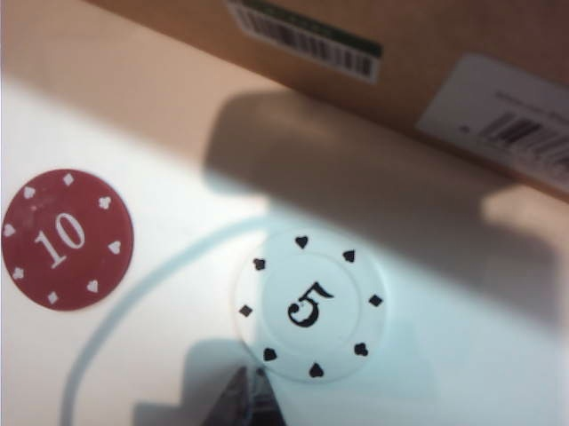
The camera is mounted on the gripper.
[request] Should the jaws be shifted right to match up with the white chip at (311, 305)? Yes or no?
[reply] Yes.
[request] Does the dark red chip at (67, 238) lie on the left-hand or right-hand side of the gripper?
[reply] Should be left.
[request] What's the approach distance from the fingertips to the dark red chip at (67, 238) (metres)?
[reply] The dark red chip at (67, 238): 0.028 m.
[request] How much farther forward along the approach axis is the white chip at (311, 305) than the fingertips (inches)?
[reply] Close to 0.6 in.
